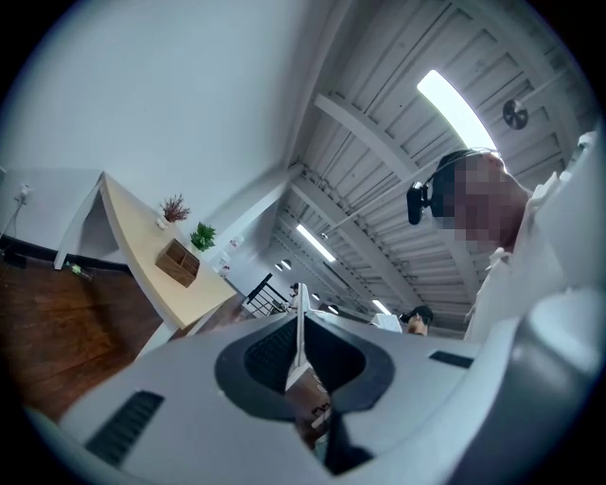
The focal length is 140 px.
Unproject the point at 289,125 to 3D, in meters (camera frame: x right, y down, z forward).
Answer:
(-0.168, -1.482, 1.520)

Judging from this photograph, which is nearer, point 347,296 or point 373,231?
point 373,231

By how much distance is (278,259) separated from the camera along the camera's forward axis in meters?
4.60

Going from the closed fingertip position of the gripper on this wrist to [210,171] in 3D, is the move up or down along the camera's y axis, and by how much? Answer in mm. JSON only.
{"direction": "up", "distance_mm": 743}

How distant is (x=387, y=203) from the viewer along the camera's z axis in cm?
192.0

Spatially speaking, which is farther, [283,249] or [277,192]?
[283,249]

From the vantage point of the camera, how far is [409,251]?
7.357 ft

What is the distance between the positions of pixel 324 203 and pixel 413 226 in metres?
1.57

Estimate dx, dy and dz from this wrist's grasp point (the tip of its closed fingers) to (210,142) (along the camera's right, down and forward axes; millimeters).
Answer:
(-770, -880, 815)

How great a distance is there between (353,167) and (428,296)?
3355 millimetres

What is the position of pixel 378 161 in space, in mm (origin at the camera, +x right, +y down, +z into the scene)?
(970, -1032, 1567)

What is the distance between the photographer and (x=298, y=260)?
469.5cm

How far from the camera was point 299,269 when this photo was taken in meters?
4.64

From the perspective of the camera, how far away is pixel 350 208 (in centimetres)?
255.0

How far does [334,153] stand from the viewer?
1908mm

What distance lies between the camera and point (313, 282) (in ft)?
15.20

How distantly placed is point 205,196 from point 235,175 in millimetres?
432

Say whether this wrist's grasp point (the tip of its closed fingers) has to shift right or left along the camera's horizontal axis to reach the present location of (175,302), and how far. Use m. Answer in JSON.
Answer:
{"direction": "left", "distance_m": 0.477}

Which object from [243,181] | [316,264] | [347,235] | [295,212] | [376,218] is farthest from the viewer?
[316,264]

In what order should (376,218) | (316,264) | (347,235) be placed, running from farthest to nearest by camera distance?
(316,264) → (347,235) → (376,218)

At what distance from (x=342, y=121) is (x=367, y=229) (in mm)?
1925

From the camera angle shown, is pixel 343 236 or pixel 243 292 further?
pixel 243 292

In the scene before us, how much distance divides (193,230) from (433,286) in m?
4.34

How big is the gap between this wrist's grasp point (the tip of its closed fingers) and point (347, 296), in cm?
465.1

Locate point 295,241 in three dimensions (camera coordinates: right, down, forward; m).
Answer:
(-0.211, -0.025, 4.507)

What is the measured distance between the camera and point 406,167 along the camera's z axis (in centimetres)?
115.2

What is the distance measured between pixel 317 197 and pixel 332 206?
1.088 feet
